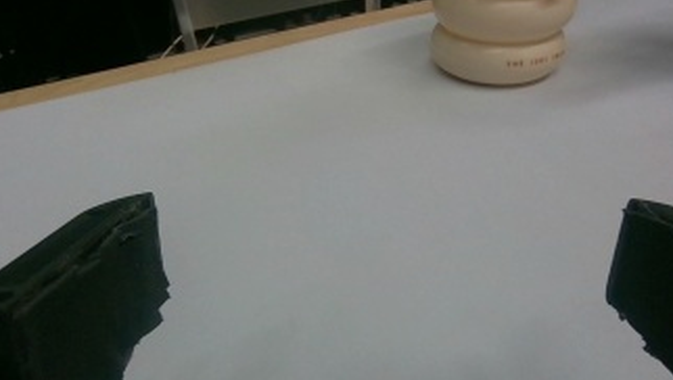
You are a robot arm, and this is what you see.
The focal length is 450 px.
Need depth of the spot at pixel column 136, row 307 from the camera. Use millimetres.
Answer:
roughly 77 mm
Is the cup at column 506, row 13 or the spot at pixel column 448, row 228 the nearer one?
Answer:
the spot at pixel column 448, row 228
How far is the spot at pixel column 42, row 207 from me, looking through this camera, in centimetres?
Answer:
roughly 25.6 cm
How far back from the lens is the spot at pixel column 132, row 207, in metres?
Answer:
roughly 0.080 m
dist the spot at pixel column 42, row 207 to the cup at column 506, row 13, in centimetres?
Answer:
roughly 31.2 cm
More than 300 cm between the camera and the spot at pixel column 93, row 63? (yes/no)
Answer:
no
